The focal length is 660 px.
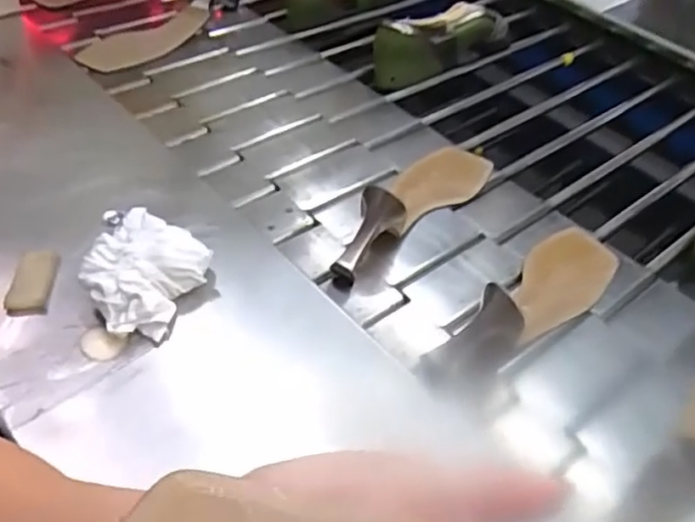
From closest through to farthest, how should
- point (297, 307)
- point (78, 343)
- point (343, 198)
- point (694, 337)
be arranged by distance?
point (78, 343) → point (297, 307) → point (694, 337) → point (343, 198)

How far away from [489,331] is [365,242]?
0.479ft

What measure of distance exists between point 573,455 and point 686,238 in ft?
1.100

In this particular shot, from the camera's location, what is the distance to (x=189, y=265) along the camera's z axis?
0.515 m

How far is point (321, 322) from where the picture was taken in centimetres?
53.5

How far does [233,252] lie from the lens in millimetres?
569

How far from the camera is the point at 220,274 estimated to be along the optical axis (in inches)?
21.78

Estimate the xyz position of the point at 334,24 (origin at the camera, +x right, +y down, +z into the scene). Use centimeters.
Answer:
(-2.0, -36.8, 102.4)

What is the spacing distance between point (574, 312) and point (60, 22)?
0.786 metres

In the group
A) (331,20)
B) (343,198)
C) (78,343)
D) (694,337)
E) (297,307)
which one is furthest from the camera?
(331,20)

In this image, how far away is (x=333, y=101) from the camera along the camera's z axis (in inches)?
33.70

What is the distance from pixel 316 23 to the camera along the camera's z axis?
3.310 feet

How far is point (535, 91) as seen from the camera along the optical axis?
3.201 ft

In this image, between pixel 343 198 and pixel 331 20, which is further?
pixel 331 20

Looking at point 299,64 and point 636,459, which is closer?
point 636,459

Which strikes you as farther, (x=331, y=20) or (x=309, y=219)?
(x=331, y=20)

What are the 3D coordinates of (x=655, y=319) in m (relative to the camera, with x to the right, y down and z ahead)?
(0.290, 0.055, 0.621)

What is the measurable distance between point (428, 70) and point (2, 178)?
22.43 inches

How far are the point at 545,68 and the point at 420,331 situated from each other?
0.597 m

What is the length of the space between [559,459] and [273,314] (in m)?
0.248

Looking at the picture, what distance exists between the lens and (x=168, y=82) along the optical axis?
0.836 metres

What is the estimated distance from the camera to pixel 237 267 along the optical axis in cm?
56.1

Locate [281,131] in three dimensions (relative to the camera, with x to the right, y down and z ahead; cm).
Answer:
(-7.9, -15.5, 78.8)
